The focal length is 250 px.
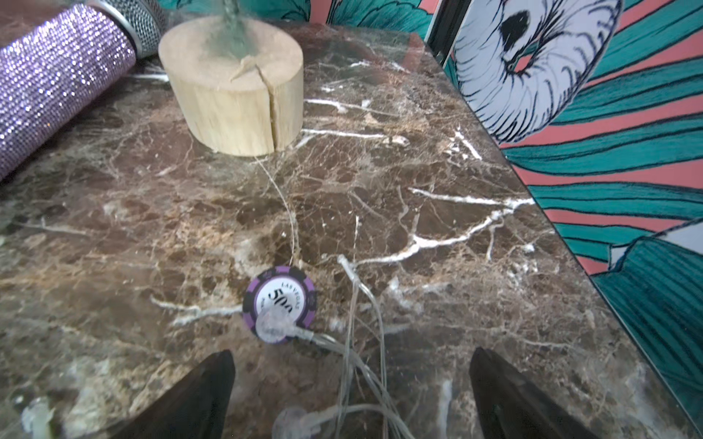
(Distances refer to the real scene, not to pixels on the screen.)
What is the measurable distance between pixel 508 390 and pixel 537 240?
0.542 ft

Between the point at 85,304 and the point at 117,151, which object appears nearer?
the point at 85,304

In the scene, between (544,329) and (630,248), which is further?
(630,248)

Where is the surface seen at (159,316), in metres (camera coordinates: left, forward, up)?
(0.098, 0.127, -0.044)

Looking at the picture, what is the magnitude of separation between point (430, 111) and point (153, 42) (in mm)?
267

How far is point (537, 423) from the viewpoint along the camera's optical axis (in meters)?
0.06

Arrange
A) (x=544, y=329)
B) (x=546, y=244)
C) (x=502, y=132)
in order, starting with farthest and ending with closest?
(x=502, y=132) → (x=546, y=244) → (x=544, y=329)

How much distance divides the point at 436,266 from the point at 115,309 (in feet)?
0.61

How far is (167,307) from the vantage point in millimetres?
130

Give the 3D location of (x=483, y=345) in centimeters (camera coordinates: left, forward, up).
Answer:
(-8.1, 14.7, -6.7)

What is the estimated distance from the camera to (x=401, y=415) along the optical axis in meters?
0.12

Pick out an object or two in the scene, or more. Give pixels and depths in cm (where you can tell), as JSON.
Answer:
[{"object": "purple poker chip", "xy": [283, 295], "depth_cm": 14.2}, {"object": "marble table", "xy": [437, 182], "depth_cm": 21.3}, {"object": "string light", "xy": [270, 327]}]

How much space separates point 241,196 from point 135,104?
0.409 feet

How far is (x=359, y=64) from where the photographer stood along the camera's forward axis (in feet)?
0.96

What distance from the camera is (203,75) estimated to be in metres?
0.16

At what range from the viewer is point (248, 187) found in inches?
7.05

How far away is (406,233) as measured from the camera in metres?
0.18

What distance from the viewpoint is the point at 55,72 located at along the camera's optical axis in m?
0.16
